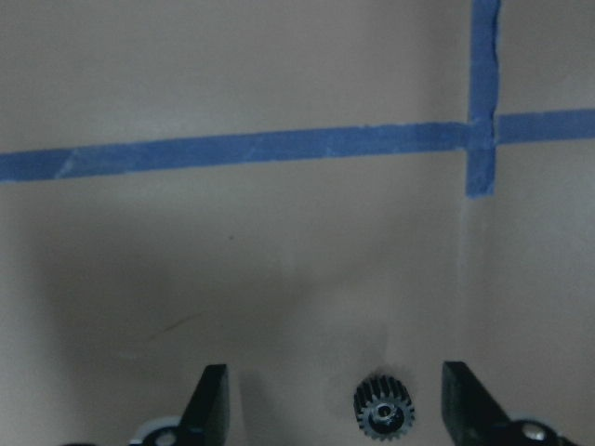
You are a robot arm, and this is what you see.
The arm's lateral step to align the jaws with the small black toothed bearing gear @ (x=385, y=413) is 20 mm right.
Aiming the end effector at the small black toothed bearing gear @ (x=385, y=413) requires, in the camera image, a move down.
